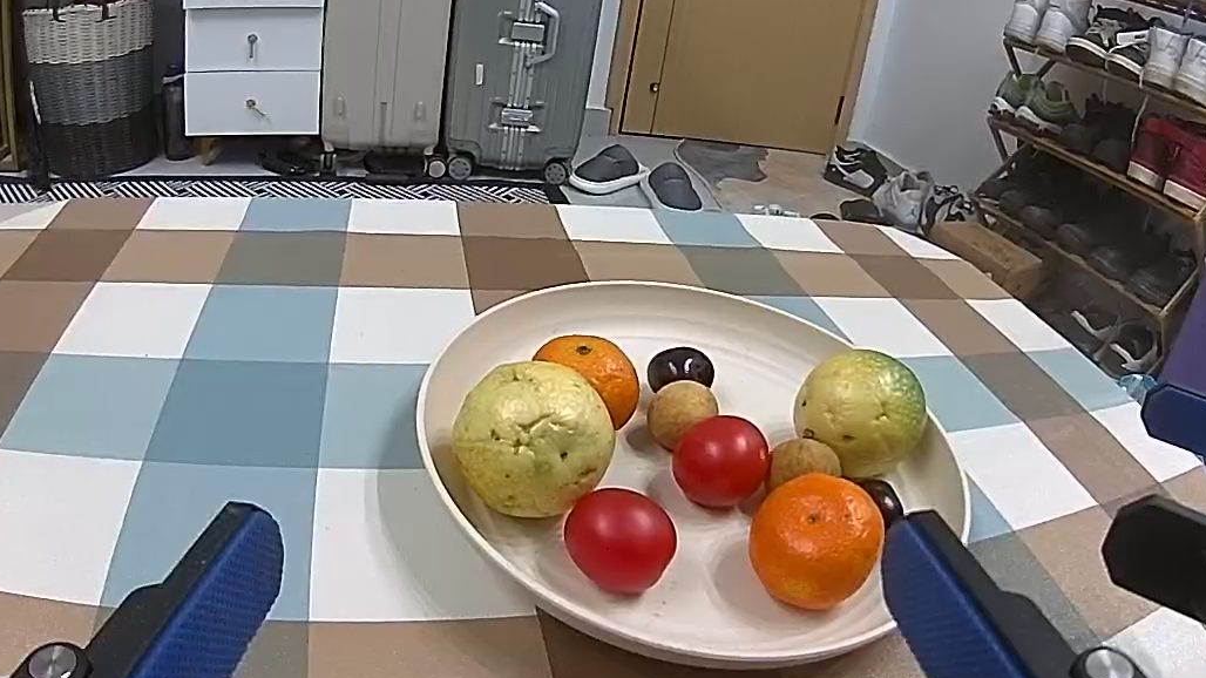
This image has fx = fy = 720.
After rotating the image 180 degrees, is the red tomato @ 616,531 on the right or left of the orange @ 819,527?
Right
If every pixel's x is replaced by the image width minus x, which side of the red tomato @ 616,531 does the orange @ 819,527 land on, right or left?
Left
